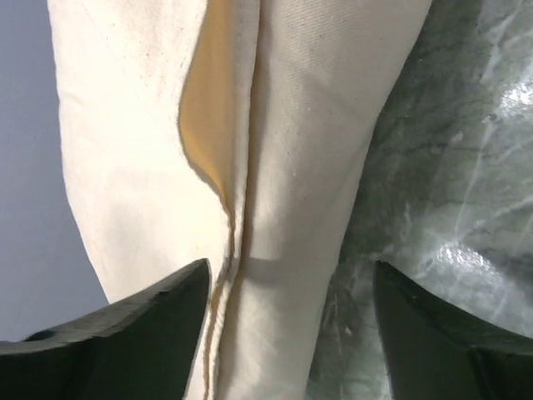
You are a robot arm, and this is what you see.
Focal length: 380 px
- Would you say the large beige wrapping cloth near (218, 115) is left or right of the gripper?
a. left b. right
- a
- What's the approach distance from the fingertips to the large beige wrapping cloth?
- 0.8in
